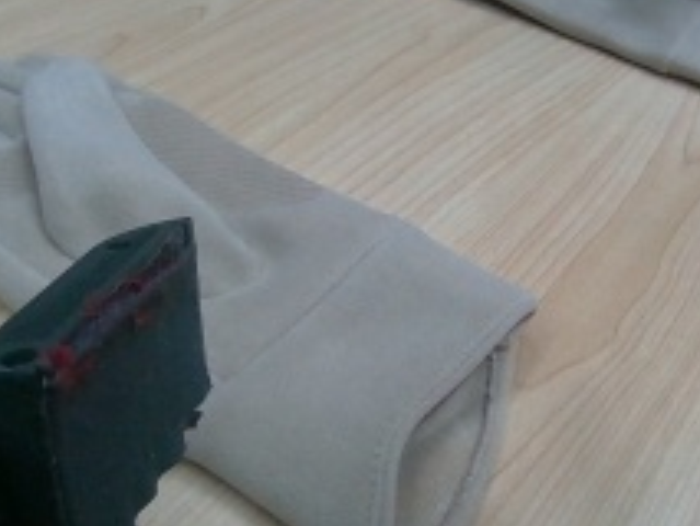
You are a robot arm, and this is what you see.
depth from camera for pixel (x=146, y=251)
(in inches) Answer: 3.6 in.
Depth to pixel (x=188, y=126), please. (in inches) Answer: 9.0 in.
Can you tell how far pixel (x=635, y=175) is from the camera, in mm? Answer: 242 mm.
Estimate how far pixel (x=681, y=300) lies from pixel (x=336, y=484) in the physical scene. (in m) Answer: 0.115 m.
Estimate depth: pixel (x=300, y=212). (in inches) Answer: 8.0 in.
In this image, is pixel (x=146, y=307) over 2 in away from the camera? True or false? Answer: True.
